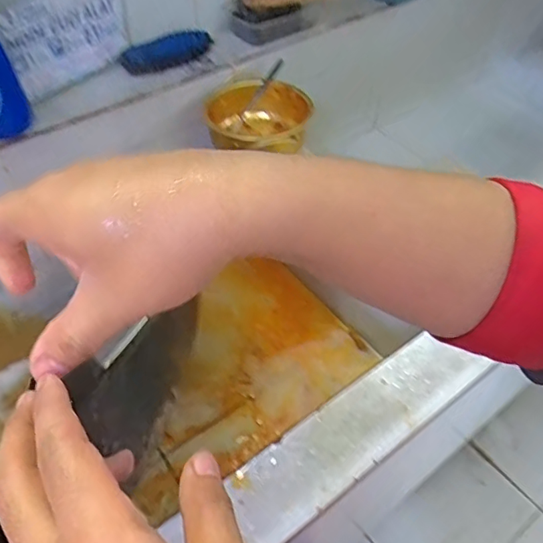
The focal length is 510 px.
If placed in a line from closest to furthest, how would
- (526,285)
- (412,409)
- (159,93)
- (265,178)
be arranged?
(265,178)
(526,285)
(412,409)
(159,93)

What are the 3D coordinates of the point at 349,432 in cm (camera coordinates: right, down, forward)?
(8.2, 16.9, 53.1)

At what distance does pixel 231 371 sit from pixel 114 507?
62.5cm

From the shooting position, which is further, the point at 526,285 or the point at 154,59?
the point at 154,59

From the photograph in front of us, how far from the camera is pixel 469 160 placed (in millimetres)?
1277

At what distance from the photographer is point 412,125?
117.3 centimetres

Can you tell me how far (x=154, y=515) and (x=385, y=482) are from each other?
2.751ft

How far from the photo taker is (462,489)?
1.35 m

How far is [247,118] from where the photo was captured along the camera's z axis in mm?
850

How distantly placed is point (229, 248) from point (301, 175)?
1.63 inches

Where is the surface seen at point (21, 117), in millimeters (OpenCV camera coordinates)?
(-341, -210, 689)

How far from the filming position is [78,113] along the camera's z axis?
734 mm

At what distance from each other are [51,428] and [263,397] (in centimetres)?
59.5

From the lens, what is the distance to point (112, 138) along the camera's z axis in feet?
2.49

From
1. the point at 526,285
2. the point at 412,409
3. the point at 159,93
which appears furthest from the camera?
the point at 159,93

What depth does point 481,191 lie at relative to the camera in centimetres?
23.7

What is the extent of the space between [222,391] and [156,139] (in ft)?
1.32

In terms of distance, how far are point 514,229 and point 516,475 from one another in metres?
1.35

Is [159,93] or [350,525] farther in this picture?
[350,525]

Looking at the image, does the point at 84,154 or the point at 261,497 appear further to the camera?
the point at 84,154

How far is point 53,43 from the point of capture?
0.72 meters

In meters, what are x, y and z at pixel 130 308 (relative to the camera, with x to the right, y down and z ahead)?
(-0.057, 0.015, 0.205)

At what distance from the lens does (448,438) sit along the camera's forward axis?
4.542 ft
